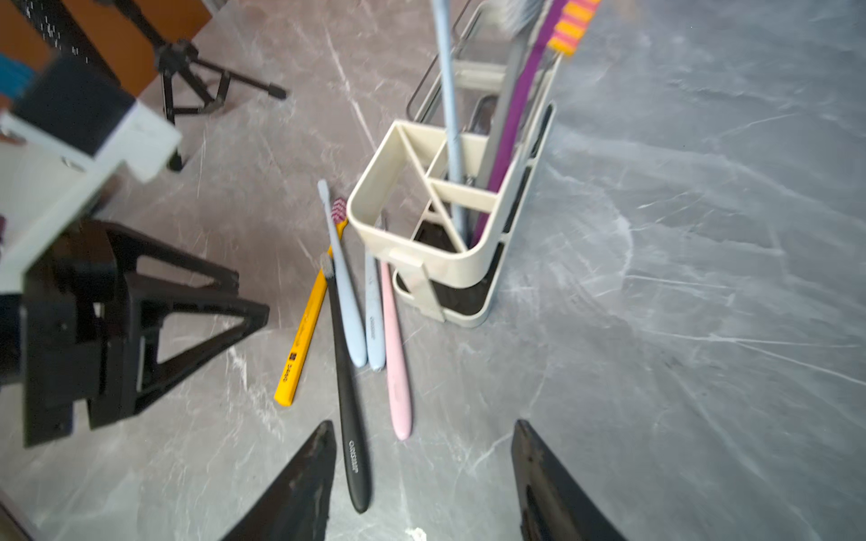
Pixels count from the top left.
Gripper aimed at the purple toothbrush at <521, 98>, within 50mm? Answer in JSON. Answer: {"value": false}
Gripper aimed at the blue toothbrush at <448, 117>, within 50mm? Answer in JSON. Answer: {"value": false}
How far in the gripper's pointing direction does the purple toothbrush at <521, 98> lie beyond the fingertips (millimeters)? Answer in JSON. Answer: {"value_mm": 83}
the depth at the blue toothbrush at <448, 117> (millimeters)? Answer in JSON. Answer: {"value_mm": 158}
